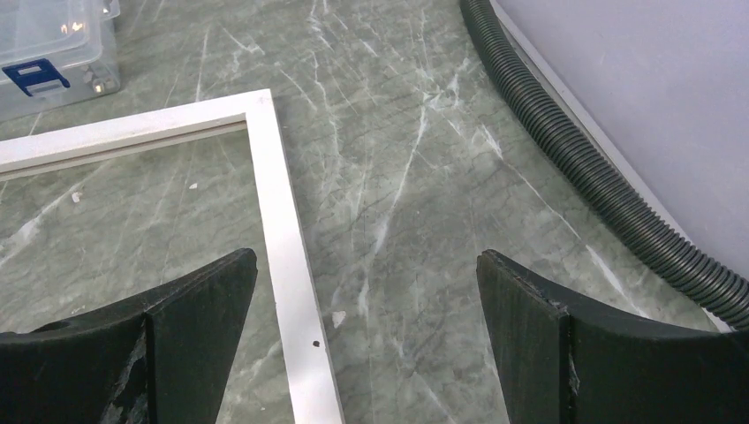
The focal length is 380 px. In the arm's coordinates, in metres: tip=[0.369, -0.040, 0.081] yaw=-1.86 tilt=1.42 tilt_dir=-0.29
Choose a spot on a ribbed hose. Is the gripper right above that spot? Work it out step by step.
Ribbed hose: at (601, 177)
Spot straight below the gripper: (374, 314)
Offset right in the image ≈ 0.139 m
Offset up in the image ≈ 0.079 m
Image right, in the arm's axes = (cos(yaw), sin(yaw)) = (cos(-1.86), sin(-1.86)) = (-0.285, -0.958)
Image up, in the arm's axes = (-sin(yaw), cos(yaw)) = (0.958, -0.285)
Move = offset right · image right + offset up · image up = 0.139 · (-0.285, -0.958) + 0.079 · (0.958, -0.285) = (0.036, -0.156) m
Goal = tip + move = (0.369, -0.040) + (0.036, -0.156) = (0.405, -0.196) m
Length of the move = √(0.036² + (-0.156)²) = 0.160 m
Lined up (within 0.02 m)? 0.160 ≥ 0.02, so no
